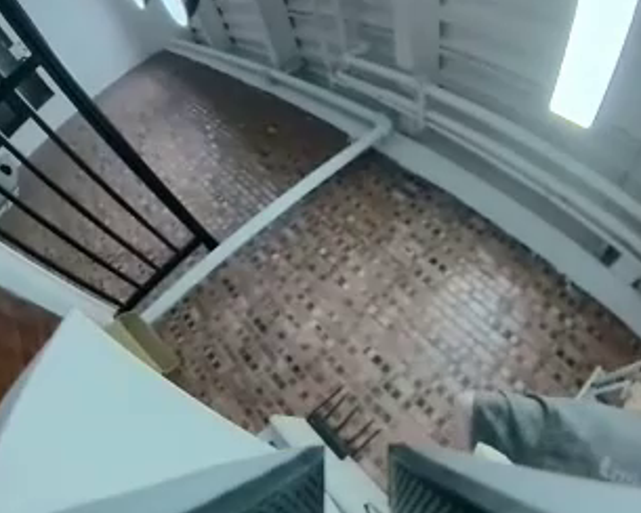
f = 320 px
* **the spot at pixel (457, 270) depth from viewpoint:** 5.5 feet
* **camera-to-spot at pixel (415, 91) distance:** 6.4 feet
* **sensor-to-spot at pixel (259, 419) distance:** 4.9 feet
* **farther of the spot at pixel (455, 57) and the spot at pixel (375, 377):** the spot at pixel (455, 57)
